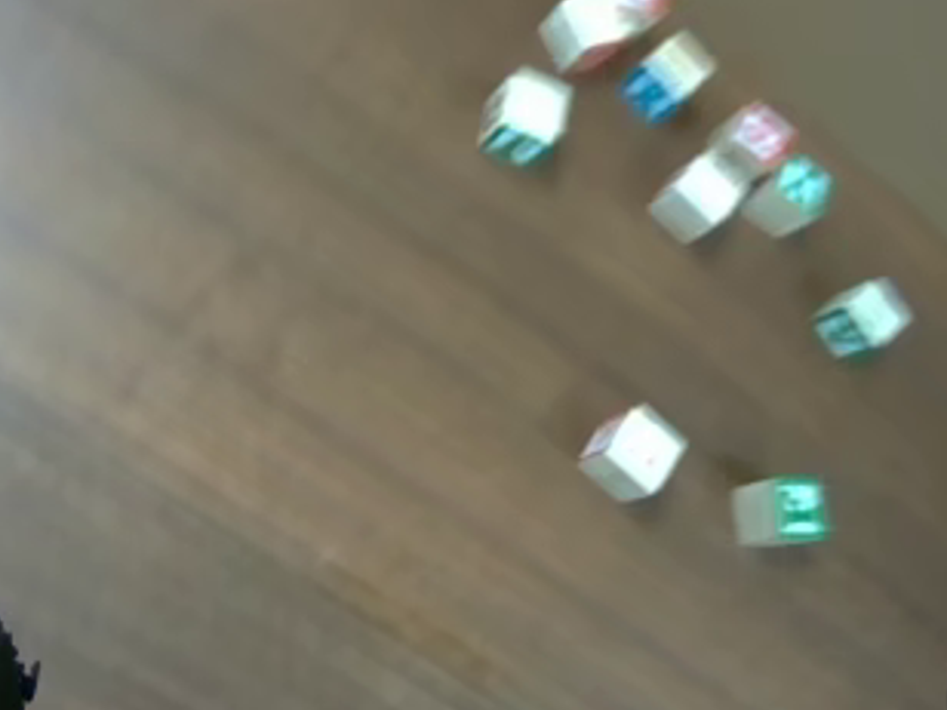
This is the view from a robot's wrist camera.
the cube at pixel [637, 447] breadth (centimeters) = 4
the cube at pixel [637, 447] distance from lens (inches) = 18
